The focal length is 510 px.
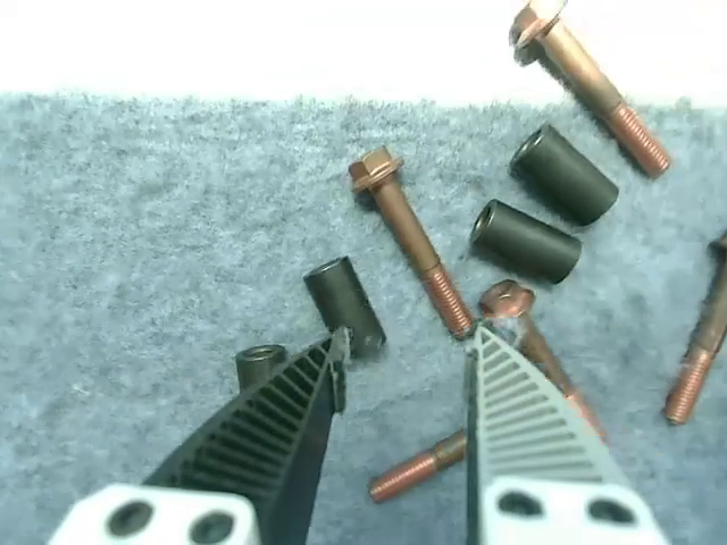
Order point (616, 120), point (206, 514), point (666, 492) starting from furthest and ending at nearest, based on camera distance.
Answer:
point (666, 492) → point (616, 120) → point (206, 514)

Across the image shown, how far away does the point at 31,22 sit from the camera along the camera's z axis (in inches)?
6.93

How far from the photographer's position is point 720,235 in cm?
18.8

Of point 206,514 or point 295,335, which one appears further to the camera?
point 295,335

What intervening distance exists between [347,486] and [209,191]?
122 mm

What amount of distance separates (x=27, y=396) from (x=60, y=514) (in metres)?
0.047

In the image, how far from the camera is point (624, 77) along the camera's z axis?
181mm

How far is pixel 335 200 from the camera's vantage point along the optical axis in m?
0.185

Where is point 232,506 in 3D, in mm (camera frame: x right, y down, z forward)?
(-19, 34, 73)

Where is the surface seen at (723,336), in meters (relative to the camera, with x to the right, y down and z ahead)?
(0.130, 0.024, 0.185)

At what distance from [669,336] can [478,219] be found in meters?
0.085

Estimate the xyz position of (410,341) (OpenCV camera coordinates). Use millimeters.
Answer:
(18, 26, 191)

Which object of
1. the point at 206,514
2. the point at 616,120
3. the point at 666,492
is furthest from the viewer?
the point at 666,492

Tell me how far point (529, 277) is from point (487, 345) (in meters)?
0.083

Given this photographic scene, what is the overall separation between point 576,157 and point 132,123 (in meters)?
0.153

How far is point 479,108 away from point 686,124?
0.075m

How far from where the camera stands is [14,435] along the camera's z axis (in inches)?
7.51

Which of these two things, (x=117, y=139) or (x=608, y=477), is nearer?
(x=608, y=477)

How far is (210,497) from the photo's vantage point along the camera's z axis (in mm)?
75

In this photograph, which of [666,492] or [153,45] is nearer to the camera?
[153,45]

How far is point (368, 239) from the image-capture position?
18.6 cm

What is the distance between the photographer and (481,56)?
180 mm

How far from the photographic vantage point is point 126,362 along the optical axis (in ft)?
0.621
